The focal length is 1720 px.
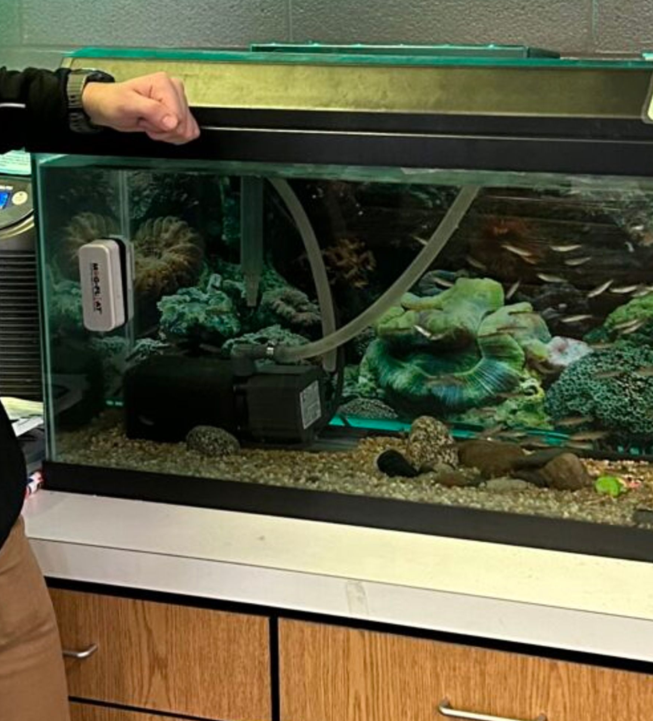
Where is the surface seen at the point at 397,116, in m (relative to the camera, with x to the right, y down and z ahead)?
(0.07, -0.26, 1.83)

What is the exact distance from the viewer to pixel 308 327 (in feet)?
6.50

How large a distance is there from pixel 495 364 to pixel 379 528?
0.22m

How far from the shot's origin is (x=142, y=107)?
185 centimetres

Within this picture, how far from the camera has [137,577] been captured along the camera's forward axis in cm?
191

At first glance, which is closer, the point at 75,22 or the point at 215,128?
the point at 215,128

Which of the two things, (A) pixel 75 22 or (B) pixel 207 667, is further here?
(A) pixel 75 22

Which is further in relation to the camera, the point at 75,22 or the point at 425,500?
the point at 75,22

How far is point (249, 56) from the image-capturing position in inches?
81.0

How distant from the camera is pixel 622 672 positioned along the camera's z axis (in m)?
1.72

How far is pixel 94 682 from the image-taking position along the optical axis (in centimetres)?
196

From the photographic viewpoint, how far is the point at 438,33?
93.7 inches

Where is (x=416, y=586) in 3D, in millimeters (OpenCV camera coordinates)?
(92, 232, 1784)

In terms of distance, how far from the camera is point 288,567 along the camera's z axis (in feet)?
6.06

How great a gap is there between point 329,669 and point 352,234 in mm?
476

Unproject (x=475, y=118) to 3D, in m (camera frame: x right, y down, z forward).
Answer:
(0.15, -0.25, 1.80)

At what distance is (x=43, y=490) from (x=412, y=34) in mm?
823

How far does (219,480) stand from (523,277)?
0.43 metres

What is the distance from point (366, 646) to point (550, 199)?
507mm

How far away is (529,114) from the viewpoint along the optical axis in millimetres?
1774

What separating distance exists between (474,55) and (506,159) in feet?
0.90
